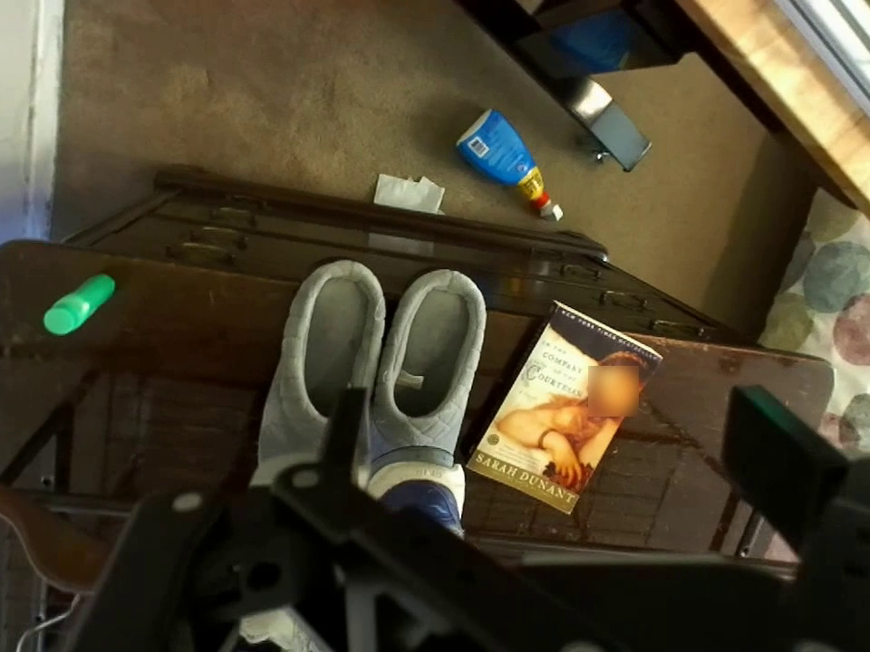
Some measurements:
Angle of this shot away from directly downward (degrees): 22
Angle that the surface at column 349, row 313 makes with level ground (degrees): 1
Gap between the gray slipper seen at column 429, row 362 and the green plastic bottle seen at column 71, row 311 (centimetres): 25
